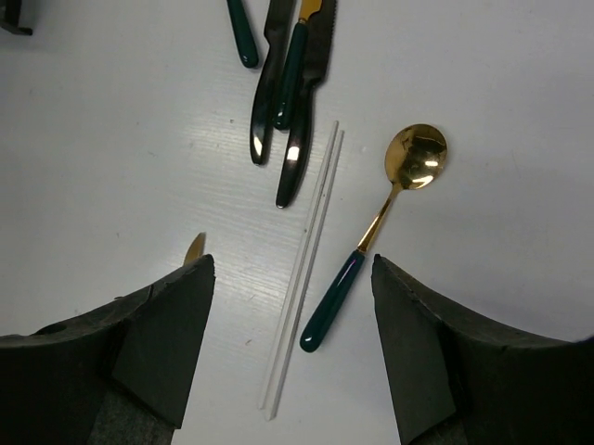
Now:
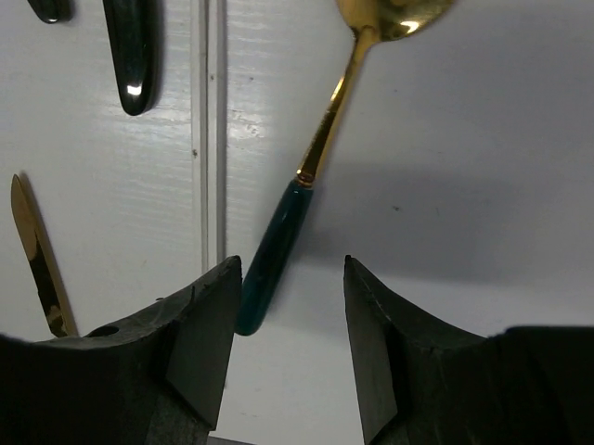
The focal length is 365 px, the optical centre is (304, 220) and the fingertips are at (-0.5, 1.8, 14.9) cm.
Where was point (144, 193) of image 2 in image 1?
[268, 251]
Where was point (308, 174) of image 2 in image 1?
[363, 247]
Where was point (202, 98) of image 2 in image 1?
[316, 204]
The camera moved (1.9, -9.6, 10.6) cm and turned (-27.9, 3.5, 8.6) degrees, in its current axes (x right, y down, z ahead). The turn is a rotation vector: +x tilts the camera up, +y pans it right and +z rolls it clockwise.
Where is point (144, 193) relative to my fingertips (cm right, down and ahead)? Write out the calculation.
In image 1: (268, 251)
Lens distortion: small
With the camera's turn undone = (268, 251) rotated by (27.9, -3.5, -8.6) degrees = (232, 73)
Shift in y = 73 - 193 = -120 px
Pixels from centre = 73 - 220 = -147 px
Depth = (focal length * move down - pixels from centre * move ahead) / shift = (365 * (-9.6) - (-147) * 10.6) / (-120) = (-3504 - (-1558.2)) / (-120) = -1945.8 / (-120) = 16.2 cm
Right of the camera = (x - centre x) * depth / focal length = (144 - 304) * 16.2 / 365 = -7.1 cm
Down from the camera = (y - centre y) * depth / focal length = (193 - 220) * 16.2 / 365 = -1.2 cm
Offset = (right, down, depth) - fingertips = (-7.1, -1.2, 16.2) - (-0.5, 1.8, 14.9) = (-6.6, -3.0, 1.3) cm
Between the fingers? no
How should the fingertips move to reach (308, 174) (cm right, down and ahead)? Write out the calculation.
In image 1: (363, 247)
Lens distortion: small
With the camera's turn undone = (363, 247) rotated by (27.9, -3.5, -8.6) degrees = (334, 53)
Shift in y = 53 - 174 = -121 px
Pixels from centre = 53 - 220 = -167 px
Depth = (focal length * move down - pixels from centre * move ahead) / shift = (365 * (-9.6) - (-167) * 10.6) / (-121) = (-3504 - (-1770.2)) / (-121) = -1733.8 / (-121) = 14.3 cm
Right of the camera = (x - centre x) * depth / focal length = (308 - 304) * 14.3 / 365 = 0.2 cm
Down from the camera = (y - centre y) * depth / focal length = (174 - 220) * 14.3 / 365 = -1.8 cm
Offset = (right, down, depth) - fingertips = (0.2, -1.8, 14.3) - (-0.5, 1.8, 14.9) = (0.7, -3.6, -0.6) cm
Between the fingers? no
